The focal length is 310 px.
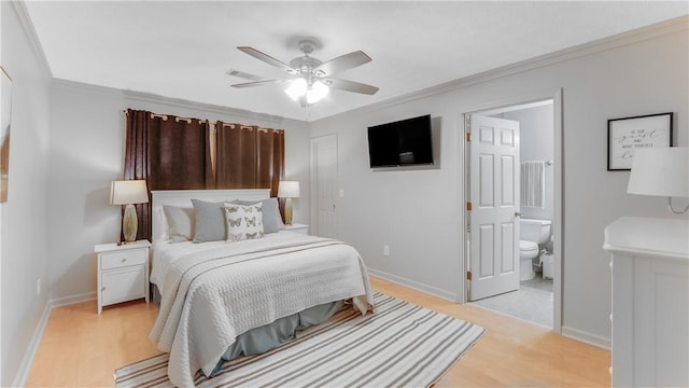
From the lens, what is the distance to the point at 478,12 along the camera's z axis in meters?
1.97

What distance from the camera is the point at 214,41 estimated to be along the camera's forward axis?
234 centimetres

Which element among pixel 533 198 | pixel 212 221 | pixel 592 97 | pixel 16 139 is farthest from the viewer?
pixel 533 198

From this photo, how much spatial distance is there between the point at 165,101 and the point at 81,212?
5.09 ft

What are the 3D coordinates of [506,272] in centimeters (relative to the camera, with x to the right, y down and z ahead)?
(188, 90, 363)

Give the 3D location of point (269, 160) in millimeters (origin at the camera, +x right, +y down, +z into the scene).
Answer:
(-1128, -511, 4730)

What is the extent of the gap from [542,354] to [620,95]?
200 centimetres

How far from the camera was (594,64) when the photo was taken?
243cm

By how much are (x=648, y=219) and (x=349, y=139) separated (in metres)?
3.36

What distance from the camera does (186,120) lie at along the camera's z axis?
3.98 meters

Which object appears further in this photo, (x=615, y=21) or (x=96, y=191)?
(x=96, y=191)

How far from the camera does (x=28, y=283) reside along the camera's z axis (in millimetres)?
2287

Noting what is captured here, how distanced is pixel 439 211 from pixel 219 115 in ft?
10.4

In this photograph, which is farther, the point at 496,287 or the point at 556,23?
the point at 496,287

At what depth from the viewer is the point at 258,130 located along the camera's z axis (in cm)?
462

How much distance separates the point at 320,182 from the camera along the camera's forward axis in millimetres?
5195

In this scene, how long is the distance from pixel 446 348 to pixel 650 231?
1.54 meters

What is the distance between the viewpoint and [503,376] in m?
2.06

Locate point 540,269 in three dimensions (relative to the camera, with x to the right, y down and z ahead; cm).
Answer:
(274, 106, 438)

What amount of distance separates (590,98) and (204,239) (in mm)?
3690

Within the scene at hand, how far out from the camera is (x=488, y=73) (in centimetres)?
302

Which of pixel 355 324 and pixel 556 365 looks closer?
pixel 556 365

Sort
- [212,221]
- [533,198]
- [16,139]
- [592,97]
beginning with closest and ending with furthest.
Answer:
[16,139] < [592,97] < [212,221] < [533,198]
